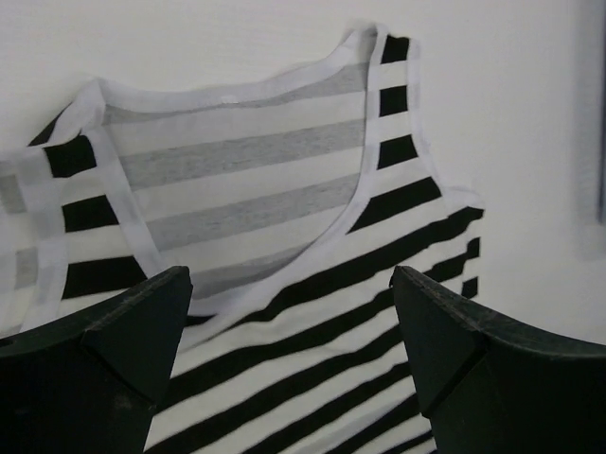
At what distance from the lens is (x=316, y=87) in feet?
0.781

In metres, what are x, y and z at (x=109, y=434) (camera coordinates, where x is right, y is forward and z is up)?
(-0.047, 0.089, -0.050)

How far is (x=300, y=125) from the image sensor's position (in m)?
0.237

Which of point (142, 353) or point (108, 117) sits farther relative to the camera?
point (108, 117)

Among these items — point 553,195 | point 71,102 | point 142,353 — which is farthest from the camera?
point 553,195

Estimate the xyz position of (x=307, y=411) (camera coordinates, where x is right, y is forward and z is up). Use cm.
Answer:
(0.4, 27.3, -13.8)

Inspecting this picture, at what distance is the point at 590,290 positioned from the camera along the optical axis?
17.79 inches

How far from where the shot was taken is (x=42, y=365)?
6.7 centimetres

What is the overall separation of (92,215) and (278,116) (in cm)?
12.0

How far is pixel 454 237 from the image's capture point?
319 millimetres

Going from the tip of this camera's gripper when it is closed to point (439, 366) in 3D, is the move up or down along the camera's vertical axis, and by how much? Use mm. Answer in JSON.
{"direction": "down", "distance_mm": 21}

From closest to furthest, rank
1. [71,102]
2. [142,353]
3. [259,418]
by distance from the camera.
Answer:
1. [142,353]
2. [71,102]
3. [259,418]

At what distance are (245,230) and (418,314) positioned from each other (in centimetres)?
13.8

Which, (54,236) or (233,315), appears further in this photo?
(233,315)

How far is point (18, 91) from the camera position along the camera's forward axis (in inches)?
6.70

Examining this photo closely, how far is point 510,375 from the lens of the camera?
6.5cm

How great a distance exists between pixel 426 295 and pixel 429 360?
1.9 centimetres

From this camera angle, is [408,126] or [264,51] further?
[408,126]

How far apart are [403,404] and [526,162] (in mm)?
256

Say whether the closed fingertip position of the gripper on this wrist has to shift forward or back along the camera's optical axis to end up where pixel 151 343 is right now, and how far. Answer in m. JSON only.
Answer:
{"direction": "back", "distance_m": 0.037}

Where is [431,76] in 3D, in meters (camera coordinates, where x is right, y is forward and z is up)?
(0.100, 0.279, 0.117)

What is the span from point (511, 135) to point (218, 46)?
0.273 m

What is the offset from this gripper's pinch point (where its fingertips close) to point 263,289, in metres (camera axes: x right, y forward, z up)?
(-0.019, 0.093, -0.024)

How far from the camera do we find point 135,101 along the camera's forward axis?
0.632 ft

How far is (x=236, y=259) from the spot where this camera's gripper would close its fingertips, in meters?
0.089

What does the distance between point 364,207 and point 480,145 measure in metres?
0.133

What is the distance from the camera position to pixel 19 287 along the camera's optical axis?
0.596 feet
